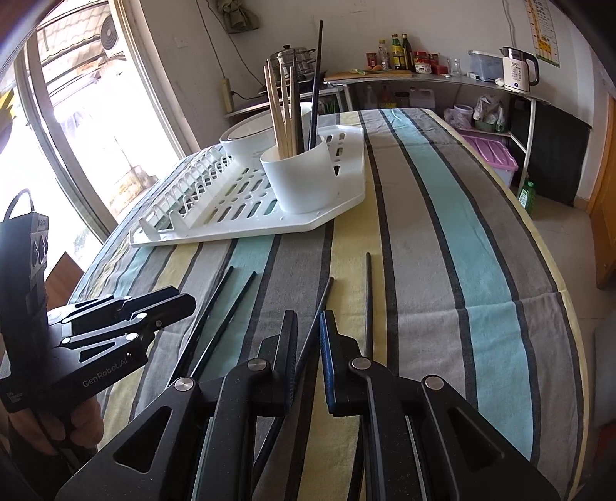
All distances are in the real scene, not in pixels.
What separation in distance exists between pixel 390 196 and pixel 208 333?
22.0 cm

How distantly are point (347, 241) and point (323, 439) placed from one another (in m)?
0.157

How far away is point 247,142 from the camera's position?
0.268 m

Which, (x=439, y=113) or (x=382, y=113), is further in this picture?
(x=439, y=113)

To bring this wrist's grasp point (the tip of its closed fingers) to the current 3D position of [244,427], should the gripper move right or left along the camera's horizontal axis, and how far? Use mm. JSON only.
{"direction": "left", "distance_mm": 17}

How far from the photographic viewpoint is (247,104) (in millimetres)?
1186

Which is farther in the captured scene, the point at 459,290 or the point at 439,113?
the point at 439,113

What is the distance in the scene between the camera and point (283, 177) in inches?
8.03

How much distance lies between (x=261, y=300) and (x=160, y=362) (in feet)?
0.366

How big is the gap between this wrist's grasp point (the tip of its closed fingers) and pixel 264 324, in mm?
54

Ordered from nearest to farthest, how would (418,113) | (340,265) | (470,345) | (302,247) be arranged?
(470,345), (340,265), (302,247), (418,113)

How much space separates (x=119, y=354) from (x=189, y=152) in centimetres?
135.3

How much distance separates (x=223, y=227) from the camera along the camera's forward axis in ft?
0.839

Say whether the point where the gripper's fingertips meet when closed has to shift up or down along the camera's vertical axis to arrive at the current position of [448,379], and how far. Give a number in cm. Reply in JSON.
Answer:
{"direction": "down", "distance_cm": 3.6}

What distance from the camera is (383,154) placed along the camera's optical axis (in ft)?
0.997

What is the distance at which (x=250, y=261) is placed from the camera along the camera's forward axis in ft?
0.726

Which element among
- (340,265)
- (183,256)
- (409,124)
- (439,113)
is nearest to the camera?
(340,265)

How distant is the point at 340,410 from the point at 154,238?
1.102 feet

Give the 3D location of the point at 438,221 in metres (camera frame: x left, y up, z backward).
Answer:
(-0.123, 0.035, -0.195)

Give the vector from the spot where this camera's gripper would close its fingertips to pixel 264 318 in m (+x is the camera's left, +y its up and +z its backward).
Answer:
(0.033, -0.009, -0.046)

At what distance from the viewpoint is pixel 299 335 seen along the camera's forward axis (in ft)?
0.522

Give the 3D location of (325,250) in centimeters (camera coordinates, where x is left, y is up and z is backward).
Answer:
(-1.7, 0.7, -20.6)

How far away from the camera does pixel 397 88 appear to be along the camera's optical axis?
1067 millimetres

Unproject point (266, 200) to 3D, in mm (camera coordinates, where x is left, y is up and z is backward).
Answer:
(47, 69, -275)

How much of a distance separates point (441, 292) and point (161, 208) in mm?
385

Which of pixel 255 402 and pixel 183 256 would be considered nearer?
pixel 255 402

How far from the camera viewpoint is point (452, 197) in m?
0.211
